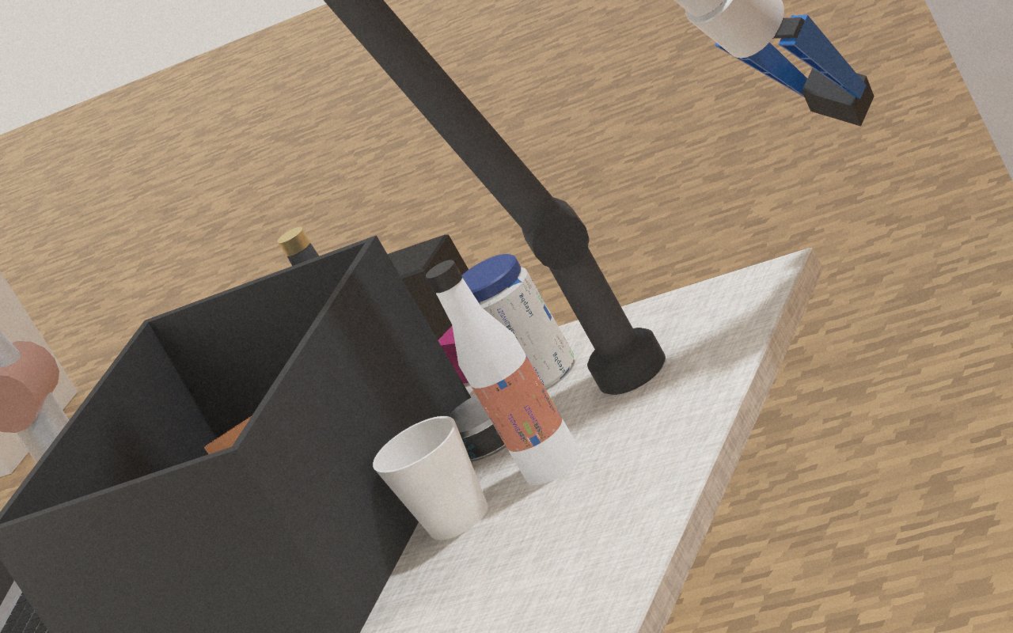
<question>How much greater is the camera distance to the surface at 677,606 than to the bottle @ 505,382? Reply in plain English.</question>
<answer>4.1 feet behind.</answer>
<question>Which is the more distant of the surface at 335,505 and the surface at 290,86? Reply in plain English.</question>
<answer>The more distant is the surface at 290,86.</answer>
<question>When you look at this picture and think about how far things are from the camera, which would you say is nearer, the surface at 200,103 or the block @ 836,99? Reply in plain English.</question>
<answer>The closer one is the block @ 836,99.</answer>
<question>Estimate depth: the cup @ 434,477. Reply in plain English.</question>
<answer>The camera is 8.5 feet from the cup @ 434,477.</answer>
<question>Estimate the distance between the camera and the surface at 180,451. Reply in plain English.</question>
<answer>I'd say 9.5 feet.</answer>
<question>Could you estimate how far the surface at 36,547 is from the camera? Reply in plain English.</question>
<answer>About 8.5 feet from the camera.</answer>
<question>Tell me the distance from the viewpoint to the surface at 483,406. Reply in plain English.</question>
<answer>It's about 8.6 feet away.</answer>
